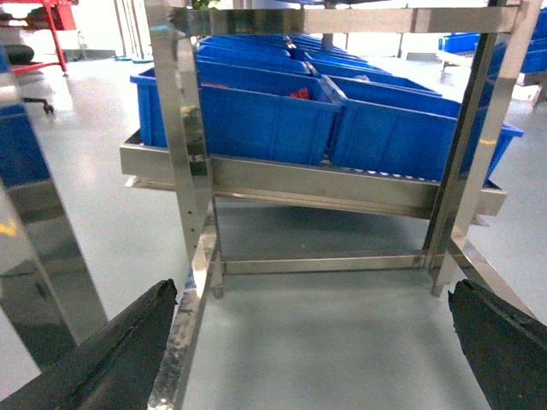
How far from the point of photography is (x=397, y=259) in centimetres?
93.8

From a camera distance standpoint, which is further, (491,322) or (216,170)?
(216,170)

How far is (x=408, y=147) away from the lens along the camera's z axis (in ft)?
2.888

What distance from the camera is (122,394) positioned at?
76 mm

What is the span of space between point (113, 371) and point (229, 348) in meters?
0.736

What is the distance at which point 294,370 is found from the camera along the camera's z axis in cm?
71.1

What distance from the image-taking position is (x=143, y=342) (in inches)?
3.28

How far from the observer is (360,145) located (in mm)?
868

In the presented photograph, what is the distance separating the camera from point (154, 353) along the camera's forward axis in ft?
0.293

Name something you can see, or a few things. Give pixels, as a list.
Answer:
- blue plastic bins (256, 115)

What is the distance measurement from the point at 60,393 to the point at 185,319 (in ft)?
1.748

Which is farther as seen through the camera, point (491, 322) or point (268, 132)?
point (268, 132)

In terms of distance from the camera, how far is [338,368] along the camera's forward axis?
0.720m

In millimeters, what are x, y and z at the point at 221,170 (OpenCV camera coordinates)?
(-137, -101, 820)

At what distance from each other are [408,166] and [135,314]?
3.033ft

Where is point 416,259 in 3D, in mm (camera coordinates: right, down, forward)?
(382, 130, 945)

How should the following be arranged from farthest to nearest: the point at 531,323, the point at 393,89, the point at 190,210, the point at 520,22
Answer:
1. the point at 393,89
2. the point at 190,210
3. the point at 520,22
4. the point at 531,323
